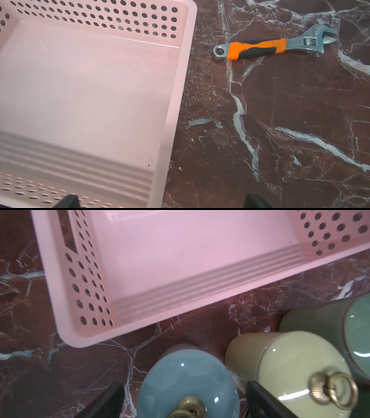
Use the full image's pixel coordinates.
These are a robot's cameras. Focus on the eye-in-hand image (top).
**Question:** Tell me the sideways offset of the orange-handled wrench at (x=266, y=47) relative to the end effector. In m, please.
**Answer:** right: 0.167 meters

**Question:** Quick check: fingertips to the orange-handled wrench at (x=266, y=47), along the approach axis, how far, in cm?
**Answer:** 22.7 centimeters

